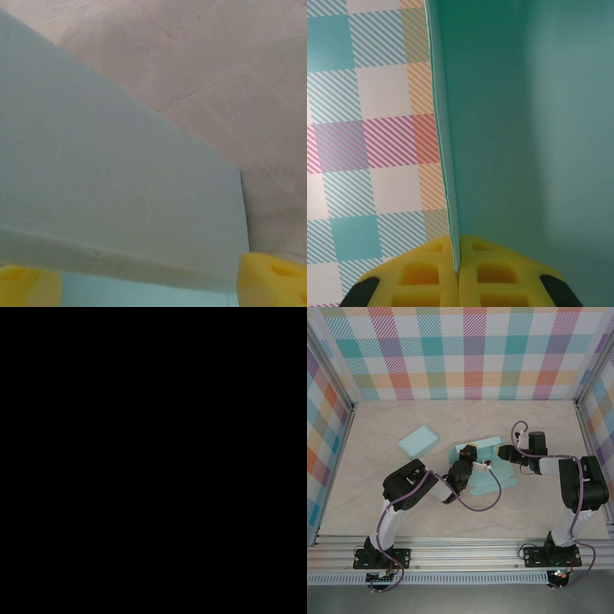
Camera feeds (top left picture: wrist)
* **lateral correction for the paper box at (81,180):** Left
